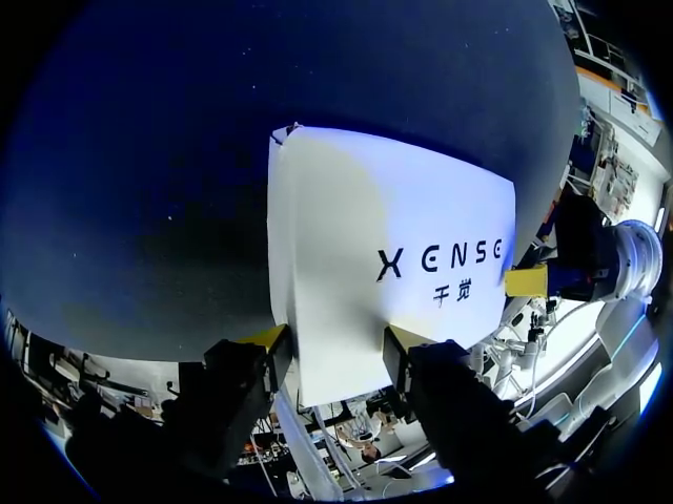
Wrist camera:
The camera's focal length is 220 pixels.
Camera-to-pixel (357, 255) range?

10.8 cm.

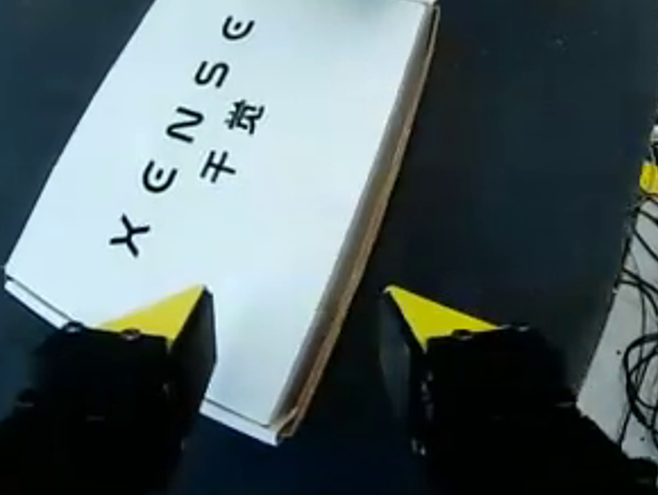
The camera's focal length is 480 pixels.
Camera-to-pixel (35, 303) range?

18.3 cm.

